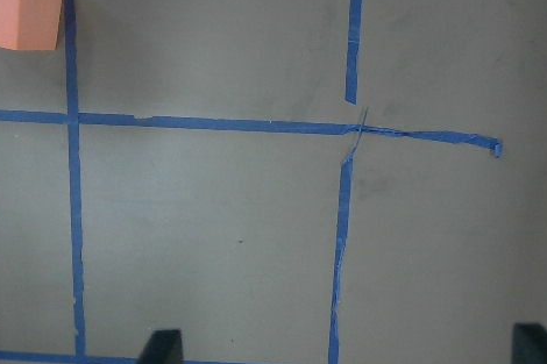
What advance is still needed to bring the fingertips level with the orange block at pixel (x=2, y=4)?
10 in
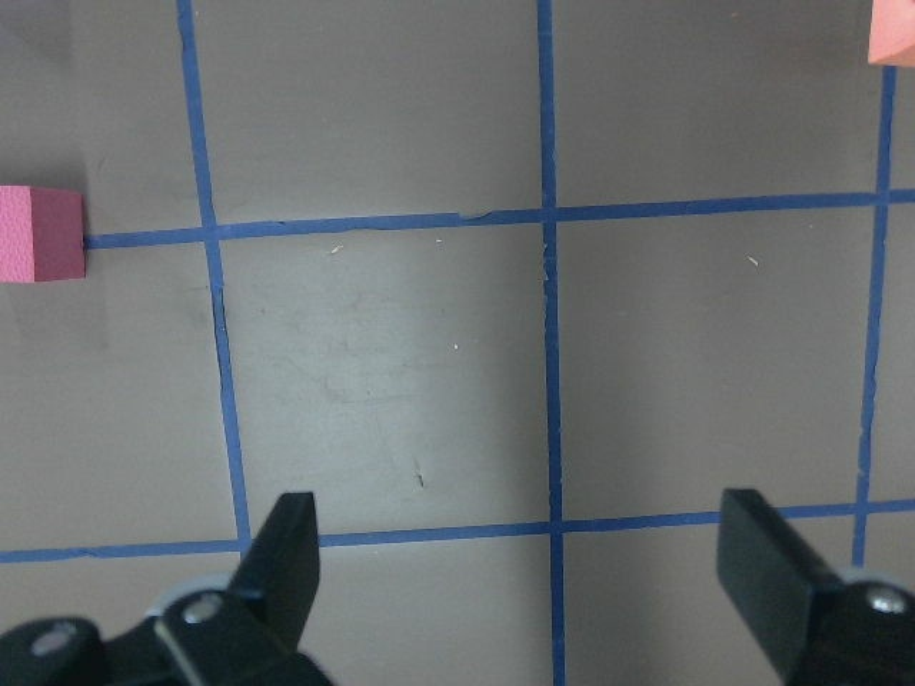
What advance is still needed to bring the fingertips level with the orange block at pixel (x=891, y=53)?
11 in
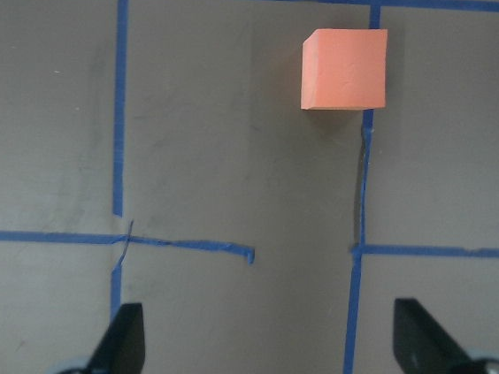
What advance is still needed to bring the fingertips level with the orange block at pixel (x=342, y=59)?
7 in
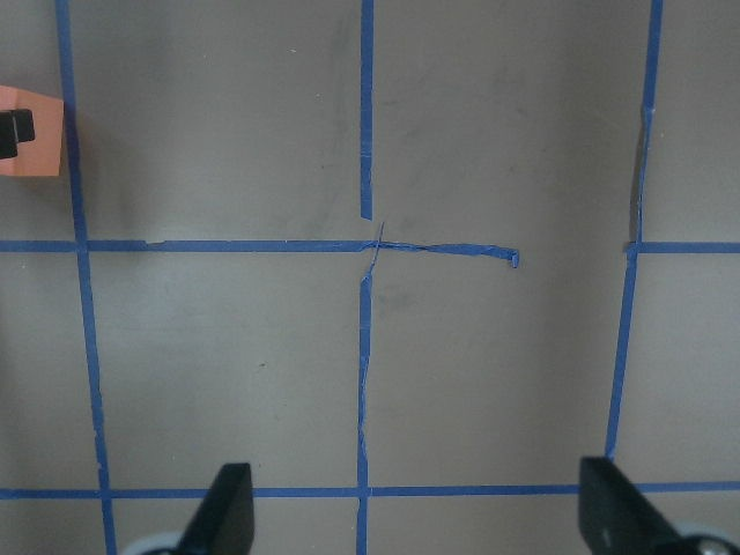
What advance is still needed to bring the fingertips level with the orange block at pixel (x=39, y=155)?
11 in
